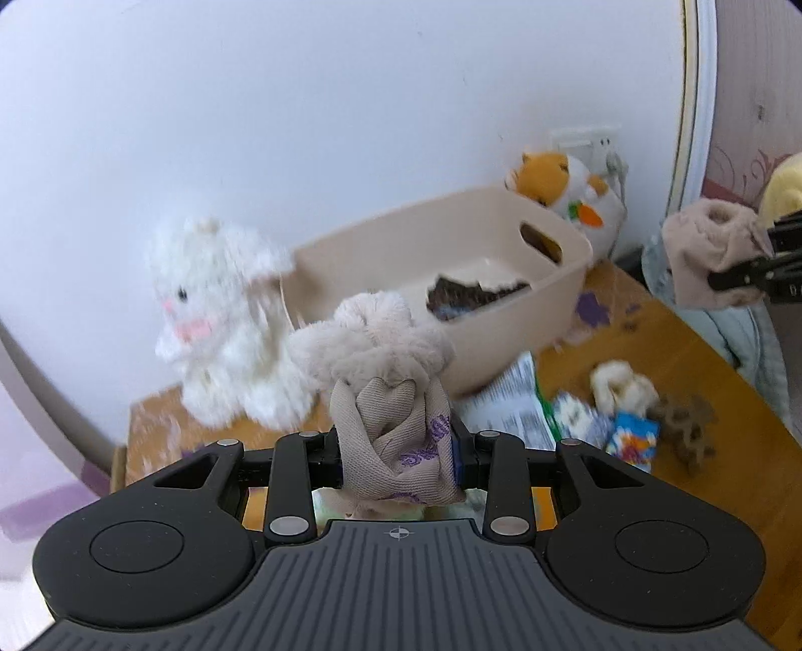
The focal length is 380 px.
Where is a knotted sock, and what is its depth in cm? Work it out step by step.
Pixel: (386, 401)
Endpoints: (385, 382), (404, 504)
Apparent span = √((404 - 385)² + (504 - 382)²) = 123 px
Real span ≈ 4.2 cm
Depth = focal length × real span / apparent span = 380 × 4.2 / 123 = 13.0 cm
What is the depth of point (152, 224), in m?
0.304
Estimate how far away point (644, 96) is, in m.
0.499
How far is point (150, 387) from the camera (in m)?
0.426
